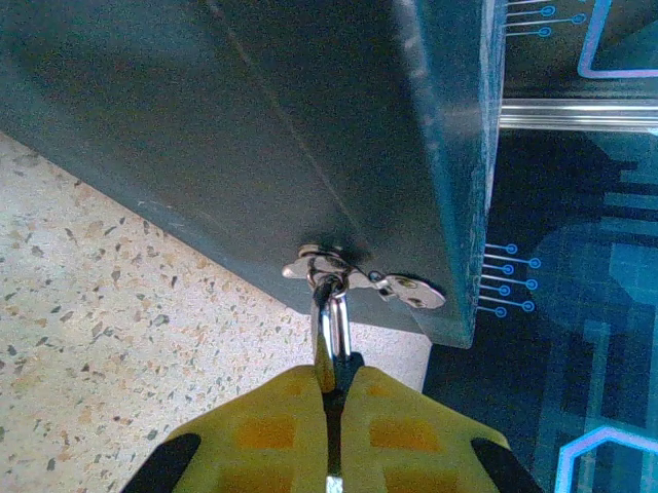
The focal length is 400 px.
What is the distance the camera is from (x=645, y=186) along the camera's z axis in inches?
25.03

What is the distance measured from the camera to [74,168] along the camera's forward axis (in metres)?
0.084

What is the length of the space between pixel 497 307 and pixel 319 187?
26.45 inches

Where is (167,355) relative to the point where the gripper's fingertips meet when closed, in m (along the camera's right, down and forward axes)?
(-0.051, 0.000, 0.030)

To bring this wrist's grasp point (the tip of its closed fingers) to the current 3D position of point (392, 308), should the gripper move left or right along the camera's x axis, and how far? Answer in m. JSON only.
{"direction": "right", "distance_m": 0.020}

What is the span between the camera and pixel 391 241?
7.3cm

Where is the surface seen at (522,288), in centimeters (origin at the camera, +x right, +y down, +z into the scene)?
(32.0, 7.0, 65.7)

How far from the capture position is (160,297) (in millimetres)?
118

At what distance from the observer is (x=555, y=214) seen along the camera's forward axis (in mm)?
674

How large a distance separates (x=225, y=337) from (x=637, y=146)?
2.543 feet

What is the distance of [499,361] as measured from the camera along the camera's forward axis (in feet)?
2.088

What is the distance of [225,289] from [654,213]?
2.390 feet

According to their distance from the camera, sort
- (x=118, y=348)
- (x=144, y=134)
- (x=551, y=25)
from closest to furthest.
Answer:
(x=144, y=134) < (x=118, y=348) < (x=551, y=25)

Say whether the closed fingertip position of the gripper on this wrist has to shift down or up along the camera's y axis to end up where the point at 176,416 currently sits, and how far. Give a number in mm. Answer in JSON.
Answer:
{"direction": "down", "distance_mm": 22}

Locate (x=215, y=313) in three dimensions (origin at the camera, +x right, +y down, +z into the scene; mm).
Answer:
(-40, 24, 142)

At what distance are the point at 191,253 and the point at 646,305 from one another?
698 mm

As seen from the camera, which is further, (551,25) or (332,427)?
(551,25)

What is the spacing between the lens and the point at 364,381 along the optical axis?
0.267 ft

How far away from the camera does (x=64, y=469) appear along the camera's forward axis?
0.098 m

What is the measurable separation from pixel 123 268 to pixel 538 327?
0.665 meters

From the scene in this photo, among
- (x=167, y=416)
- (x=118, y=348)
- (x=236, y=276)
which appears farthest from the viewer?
(x=236, y=276)

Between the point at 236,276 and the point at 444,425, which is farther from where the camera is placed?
the point at 236,276

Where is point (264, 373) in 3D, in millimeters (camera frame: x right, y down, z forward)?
(-29, 57, 178)

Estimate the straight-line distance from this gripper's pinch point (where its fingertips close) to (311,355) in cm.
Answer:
13.0

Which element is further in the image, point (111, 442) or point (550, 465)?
point (550, 465)

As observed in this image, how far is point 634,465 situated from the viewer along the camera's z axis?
53.9cm
